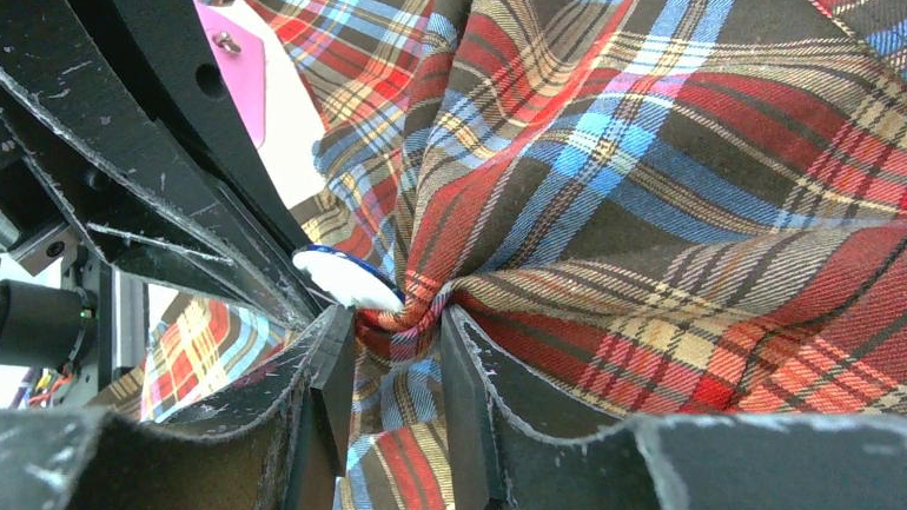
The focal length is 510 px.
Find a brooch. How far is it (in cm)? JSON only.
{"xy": [346, 277], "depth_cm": 14.2}
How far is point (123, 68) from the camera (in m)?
0.130
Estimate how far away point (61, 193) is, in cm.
13.8
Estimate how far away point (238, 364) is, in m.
0.293
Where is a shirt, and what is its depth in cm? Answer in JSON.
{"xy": [674, 136], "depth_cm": 14.3}
